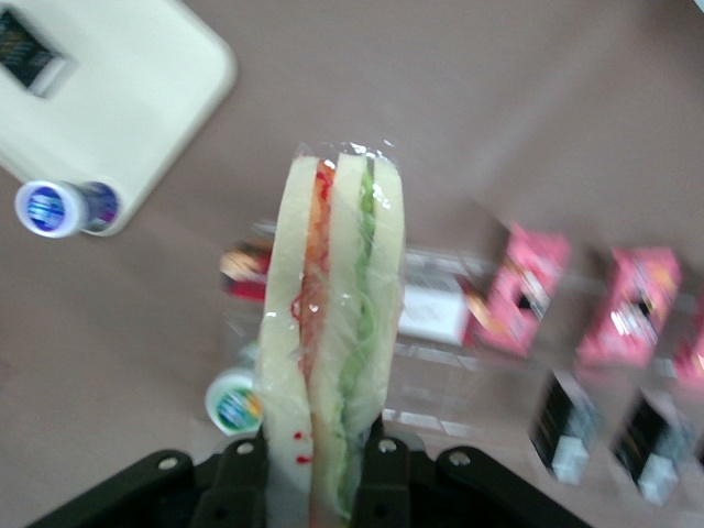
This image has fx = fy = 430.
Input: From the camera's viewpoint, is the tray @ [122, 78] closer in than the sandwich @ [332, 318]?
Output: no
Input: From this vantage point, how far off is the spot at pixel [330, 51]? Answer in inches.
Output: 17.5
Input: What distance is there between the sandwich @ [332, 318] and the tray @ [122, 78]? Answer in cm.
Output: 47.1
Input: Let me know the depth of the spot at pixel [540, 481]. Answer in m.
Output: 0.527
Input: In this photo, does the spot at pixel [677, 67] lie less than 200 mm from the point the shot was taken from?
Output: no
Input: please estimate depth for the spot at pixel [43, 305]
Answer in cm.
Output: 51.9
